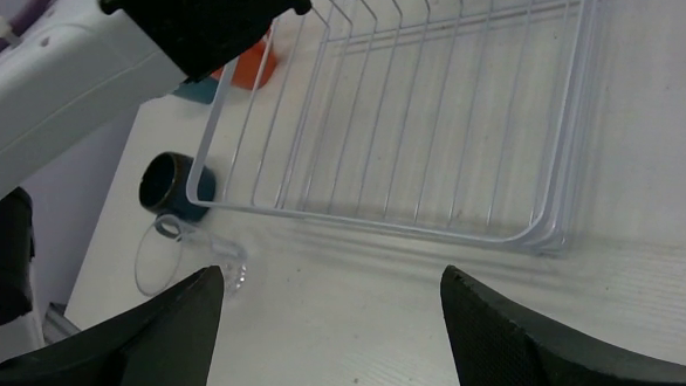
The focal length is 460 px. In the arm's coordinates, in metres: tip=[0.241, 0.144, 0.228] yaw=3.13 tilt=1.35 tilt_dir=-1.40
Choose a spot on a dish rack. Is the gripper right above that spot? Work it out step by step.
Dish rack: pixel (422, 108)
Going straight down, the gripper lands at: (535, 336)
Error right in the picture ≈ -0.063 m
Error up in the picture ≈ 0.207 m
Picture right, in the arm's axes = (cos(yaw), sin(yaw)) = (cos(3.13), sin(3.13)) = (-1.000, 0.012)
Picture up, in the arm's axes = (-sin(yaw), cos(yaw)) = (-0.012, -1.000)
Move = error right × picture right + error up × picture up = -0.063 × (-1.000, 0.012) + 0.207 × (-0.012, -1.000) = (0.061, -0.208) m
Target = tip + move = (0.241, 0.144) + (0.061, -0.208) = (0.302, -0.064) m
Length of the move = √(0.061² + (-0.208)²) = 0.217 m
Lined up (within 0.02 m)? 0.217 ≥ 0.02, so no
